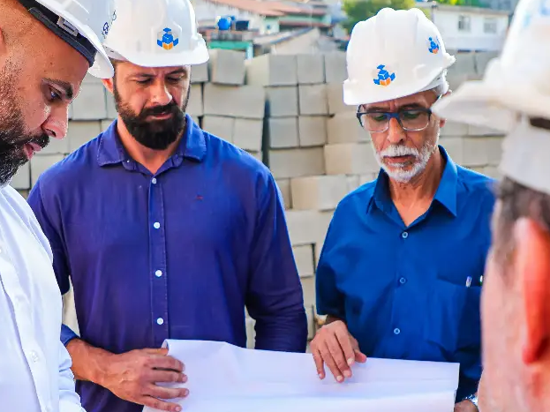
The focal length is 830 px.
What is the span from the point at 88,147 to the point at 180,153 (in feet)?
1.22

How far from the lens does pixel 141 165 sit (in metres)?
3.18

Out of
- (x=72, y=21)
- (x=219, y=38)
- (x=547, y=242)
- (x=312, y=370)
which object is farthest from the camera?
(x=219, y=38)

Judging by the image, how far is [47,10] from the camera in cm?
192

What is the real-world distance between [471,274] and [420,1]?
35006 millimetres

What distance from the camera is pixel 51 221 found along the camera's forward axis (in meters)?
3.13

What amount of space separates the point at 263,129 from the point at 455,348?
16.4 ft

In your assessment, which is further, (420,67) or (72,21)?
(420,67)

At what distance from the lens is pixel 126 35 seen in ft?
10.4

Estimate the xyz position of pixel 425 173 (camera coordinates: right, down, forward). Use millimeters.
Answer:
(514, -111, 2868)

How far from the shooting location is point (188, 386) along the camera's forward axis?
2.30m

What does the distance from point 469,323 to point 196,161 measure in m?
1.24

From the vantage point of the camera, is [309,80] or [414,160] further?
[309,80]

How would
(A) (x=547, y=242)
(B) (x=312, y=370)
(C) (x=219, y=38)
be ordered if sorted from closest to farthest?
(A) (x=547, y=242)
(B) (x=312, y=370)
(C) (x=219, y=38)

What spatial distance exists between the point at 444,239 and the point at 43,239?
128 centimetres

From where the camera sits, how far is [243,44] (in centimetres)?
1232

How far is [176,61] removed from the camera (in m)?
3.15

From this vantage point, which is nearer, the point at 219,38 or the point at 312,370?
the point at 312,370

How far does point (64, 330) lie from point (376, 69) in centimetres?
148

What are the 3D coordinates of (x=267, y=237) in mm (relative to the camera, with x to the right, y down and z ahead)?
(-33, 125, 3245)

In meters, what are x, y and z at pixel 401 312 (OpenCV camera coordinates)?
(0.40, 0.34, 2.69)

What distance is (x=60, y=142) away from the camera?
6453 millimetres

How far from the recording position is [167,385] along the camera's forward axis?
2.31 metres
